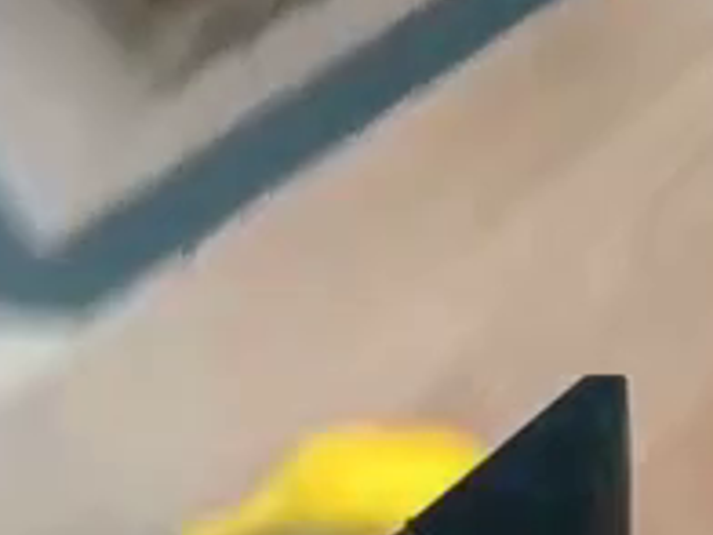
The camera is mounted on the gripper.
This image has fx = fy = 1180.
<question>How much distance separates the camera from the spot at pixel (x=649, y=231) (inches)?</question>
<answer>approx. 16.0 in</answer>
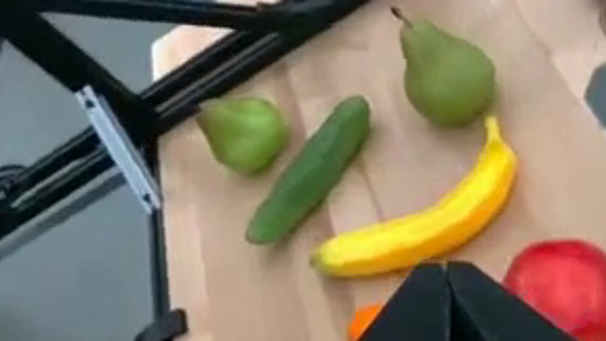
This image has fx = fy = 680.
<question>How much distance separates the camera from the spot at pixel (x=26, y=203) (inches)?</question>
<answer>approx. 34.8 in</answer>
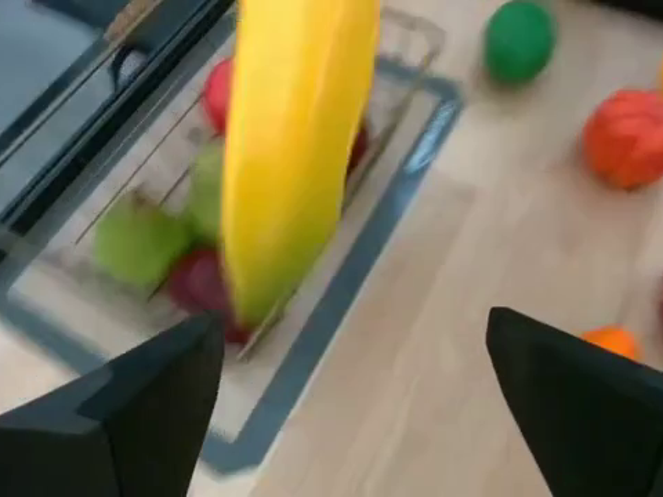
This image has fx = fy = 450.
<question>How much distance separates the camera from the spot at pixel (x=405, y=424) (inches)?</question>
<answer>approx. 12.9 in</answer>
